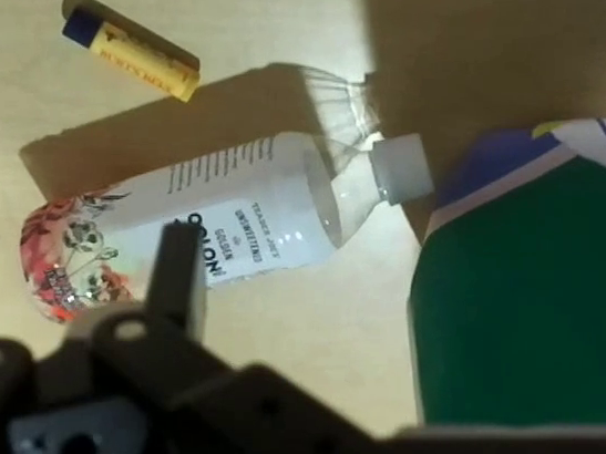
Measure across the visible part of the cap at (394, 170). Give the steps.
Real span ≈ 2.9 cm
Endpoints: (374, 176), (427, 161)
Span in pixels = √((427 - 374)² + (176 - 161)²) = 55 px
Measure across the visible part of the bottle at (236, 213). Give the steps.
Real span ≈ 20.6 cm
Endpoints: (24, 266), (427, 166)
Span in pixels = √((427 - 24)² + (266 - 166)²) = 415 px
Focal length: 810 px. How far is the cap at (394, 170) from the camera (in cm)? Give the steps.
Distance from the camera = focal length · real span / span in pixels = 810 · 2.9 / 55 = 42.7 cm
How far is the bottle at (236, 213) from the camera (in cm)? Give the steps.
Distance from the camera = focal length · real span / span in pixels = 810 · 20.6 / 415 = 40.2 cm
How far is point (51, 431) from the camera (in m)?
0.111
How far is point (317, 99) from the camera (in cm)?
41.1
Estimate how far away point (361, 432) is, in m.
0.088
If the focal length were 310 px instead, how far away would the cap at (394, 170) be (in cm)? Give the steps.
Distance from the camera = focal length · real span / span in pixels = 310 · 2.9 / 55 = 16.3 cm
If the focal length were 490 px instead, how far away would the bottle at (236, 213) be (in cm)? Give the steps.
Distance from the camera = focal length · real span / span in pixels = 490 · 20.6 / 415 = 24.3 cm
